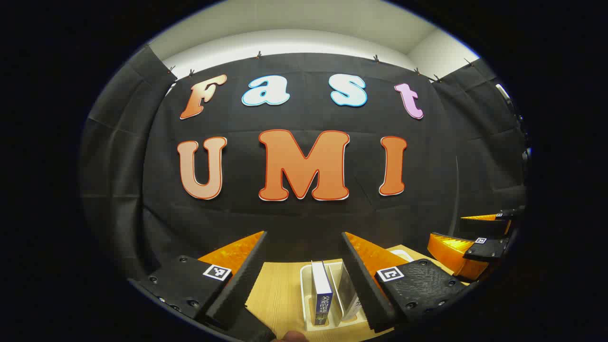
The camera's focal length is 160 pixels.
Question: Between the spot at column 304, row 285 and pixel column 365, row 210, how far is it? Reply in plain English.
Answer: approx 449 mm

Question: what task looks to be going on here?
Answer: The gripper seems to be handling books at a white bin on the table, though no book is in its grip yet.

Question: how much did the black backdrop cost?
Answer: can't tell from a photo

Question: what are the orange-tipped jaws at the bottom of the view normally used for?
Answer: gripping and picking things up

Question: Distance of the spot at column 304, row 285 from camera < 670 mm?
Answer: Yep.

